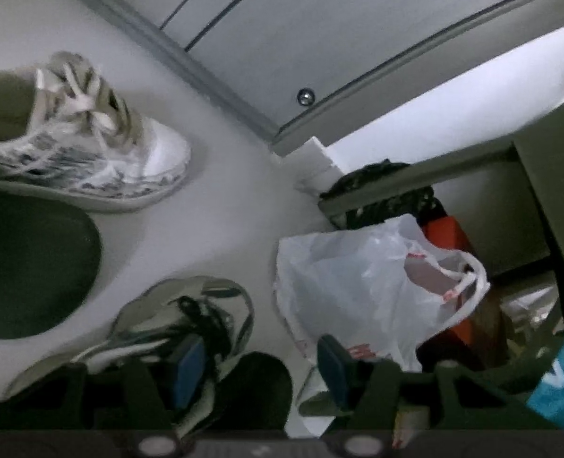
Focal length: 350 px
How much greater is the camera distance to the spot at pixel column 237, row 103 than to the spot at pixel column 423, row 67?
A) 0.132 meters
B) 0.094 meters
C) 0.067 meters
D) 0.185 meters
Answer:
B
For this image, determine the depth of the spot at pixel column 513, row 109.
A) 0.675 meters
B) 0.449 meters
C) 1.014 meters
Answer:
B
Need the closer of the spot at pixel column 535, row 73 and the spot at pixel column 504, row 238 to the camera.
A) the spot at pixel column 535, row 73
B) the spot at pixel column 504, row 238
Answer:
A
